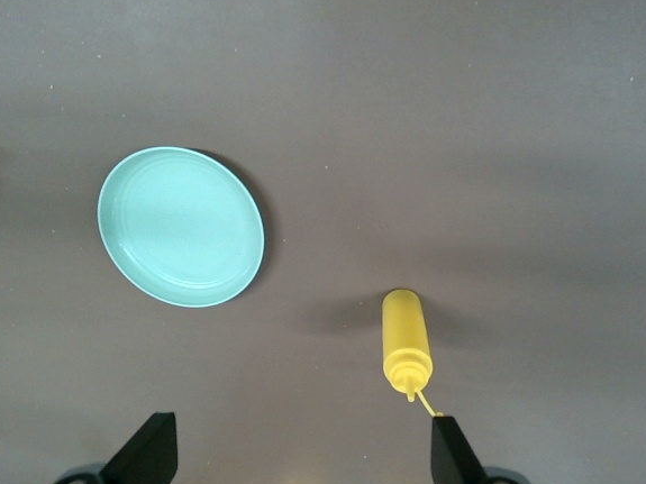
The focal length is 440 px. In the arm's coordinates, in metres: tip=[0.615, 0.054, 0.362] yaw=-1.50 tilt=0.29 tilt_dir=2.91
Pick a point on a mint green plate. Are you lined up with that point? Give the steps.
Mint green plate: pixel (180, 222)
Where the gripper would land: (351, 197)
Gap right in the image ≈ -0.205 m
Gap up in the image ≈ -0.033 m
Image right, in the arm's axes = (cos(yaw), sin(yaw)) = (cos(-1.50), sin(-1.50)) = (0.071, -0.997)
Image up, in the arm's axes = (-sin(yaw), cos(yaw)) = (0.997, 0.071)
Move = gap right × image right + gap up × image up = -0.205 × (0.071, -0.997) + (-0.033) × (0.997, 0.071) = (-0.047, 0.202) m
New position = tip + move = (0.615, 0.054) + (-0.047, 0.202) = (0.568, 0.256) m
Length of the move = √((-0.047)² + 0.202²) = 0.207 m
Lined up (within 0.02 m)? 0.207 ≥ 0.02, so no
